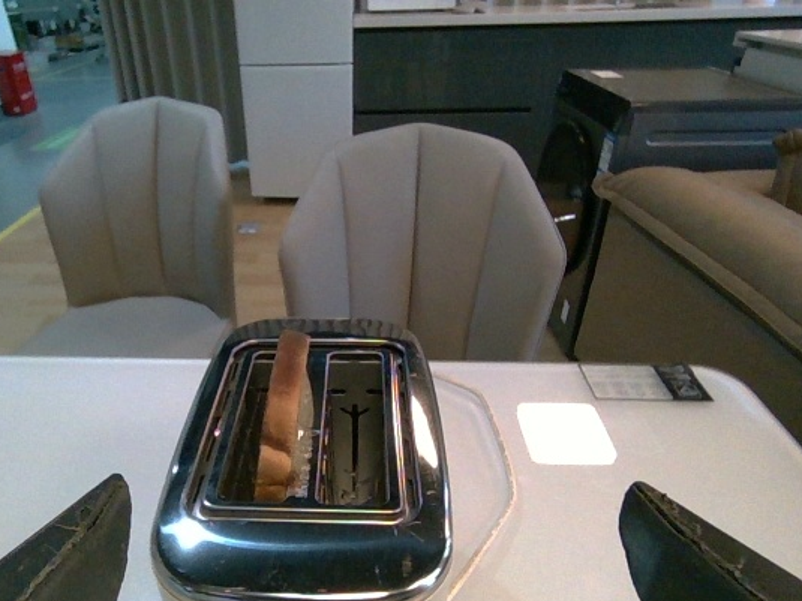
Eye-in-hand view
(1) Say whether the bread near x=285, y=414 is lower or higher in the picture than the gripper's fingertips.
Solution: Higher
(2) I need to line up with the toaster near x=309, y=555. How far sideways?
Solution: Left by 1.6 centimeters
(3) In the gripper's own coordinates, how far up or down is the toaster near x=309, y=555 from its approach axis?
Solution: Down by 14.6 centimeters
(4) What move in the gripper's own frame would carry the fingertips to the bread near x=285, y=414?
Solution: Left by 3.1 centimeters; down by 11.8 centimeters; forward by 19.7 centimeters
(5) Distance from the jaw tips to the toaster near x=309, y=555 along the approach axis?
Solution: 12.1 centimeters
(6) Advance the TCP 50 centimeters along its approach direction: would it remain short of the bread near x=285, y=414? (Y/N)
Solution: N
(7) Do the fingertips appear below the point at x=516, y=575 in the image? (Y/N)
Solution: N
